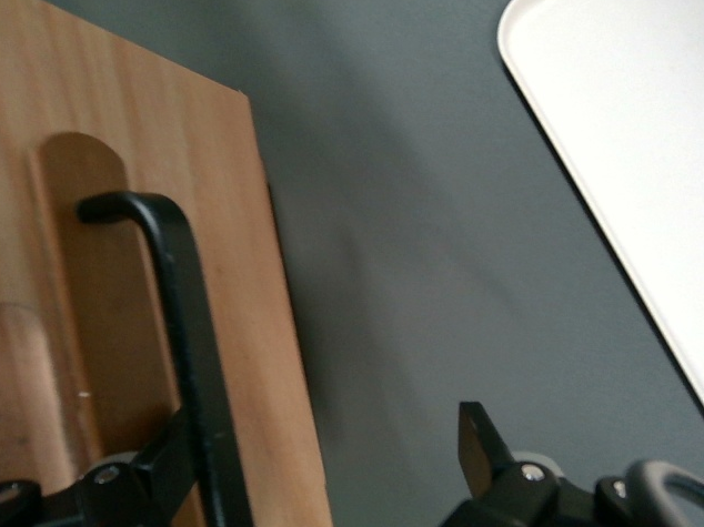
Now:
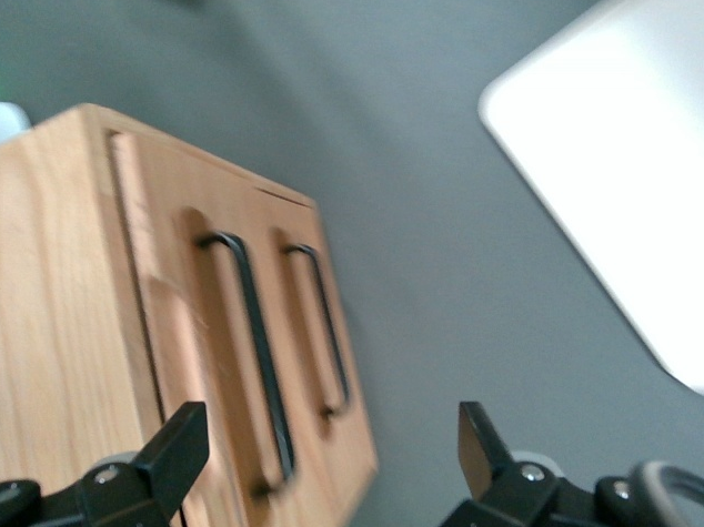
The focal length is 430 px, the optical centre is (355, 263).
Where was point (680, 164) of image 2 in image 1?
out of view
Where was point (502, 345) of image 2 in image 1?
[496, 373]
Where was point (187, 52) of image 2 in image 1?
out of view
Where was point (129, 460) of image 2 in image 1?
on the gripper
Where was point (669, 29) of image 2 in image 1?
out of view
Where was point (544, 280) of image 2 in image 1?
[565, 293]
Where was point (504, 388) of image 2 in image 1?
hidden
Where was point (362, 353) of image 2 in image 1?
[319, 359]
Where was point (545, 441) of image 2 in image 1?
hidden
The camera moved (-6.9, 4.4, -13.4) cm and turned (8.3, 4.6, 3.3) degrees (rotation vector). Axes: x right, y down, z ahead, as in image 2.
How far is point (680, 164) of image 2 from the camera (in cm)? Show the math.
Match in image 1: out of view, so can't triangulate
Depth by eye: about 43.2 cm
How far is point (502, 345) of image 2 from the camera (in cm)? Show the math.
Match in image 1: (496, 373)
Lens distortion: small
With the camera's turn undone = (496, 373) rotated by (-8.3, -4.6, -3.3) degrees = (472, 431)
Disparity in y = 431 - 345 = 86 px
Pixels from centre = 431 - 263 = 168 px
Depth = (focal length * move down - pixels from centre * move ahead) / disparity = (430 * 4.4 - 168 * (-13.4)) / 86 = (1892 - (-2251.2)) / 86 = 4143.2 / 86 = 48.2 cm
